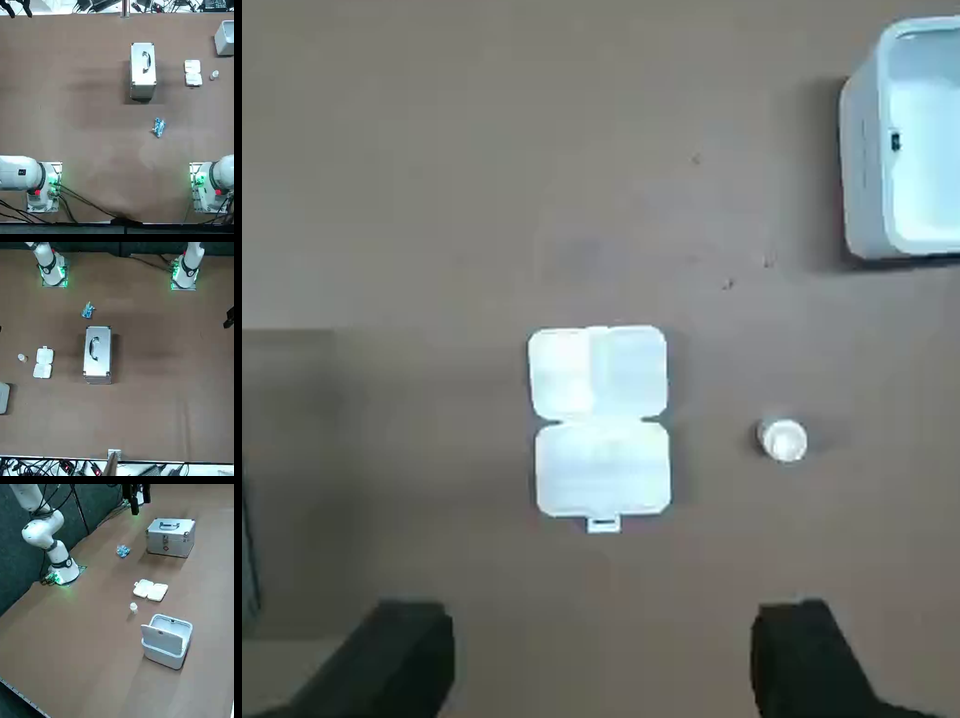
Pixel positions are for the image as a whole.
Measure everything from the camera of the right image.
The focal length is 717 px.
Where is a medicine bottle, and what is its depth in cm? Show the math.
Location: (783, 439)
Endpoints: (755, 439), (807, 439)
Size in the image = 807 − 755 = 52 px
Real size ≈ 4.1 cm
Distance = focal length × real size / size in the image = 717 × 4.1 / 52 = 56.5 cm
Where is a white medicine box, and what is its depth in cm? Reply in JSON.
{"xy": [601, 421], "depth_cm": 58.6}
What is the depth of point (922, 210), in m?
0.575
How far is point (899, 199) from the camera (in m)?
0.573
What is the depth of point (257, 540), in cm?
61.0
